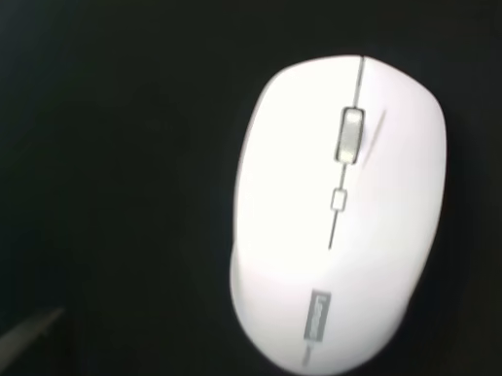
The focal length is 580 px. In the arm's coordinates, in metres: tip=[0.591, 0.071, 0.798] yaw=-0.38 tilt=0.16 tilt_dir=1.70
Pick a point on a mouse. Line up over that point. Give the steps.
Mouse: pixel (338, 216)
Going straight down, the gripper lands at: (309, 254)
Error right in the image ≈ 0.007 m
Error up in the image ≈ 0.010 m
Image right, in the arm's axes = (cos(yaw), sin(yaw)) = (cos(-0.38), sin(-0.38)) = (0.929, -0.371)
Image up, in the arm's axes = (-sin(yaw), cos(yaw)) = (0.371, 0.929)
Move = error right · image right + error up · image up = 0.007 · (0.929, -0.371) + 0.010 · (0.371, 0.929) = (0.010, 0.007) m
Goal = tip + move = (0.591, 0.071) + (0.010, 0.007) = (0.601, 0.078) m
Distance to move = √(0.010² + 0.007²) = 0.012 m
Lined up to begin with (within 0.02 m)? 0.012 < 0.02, so yes
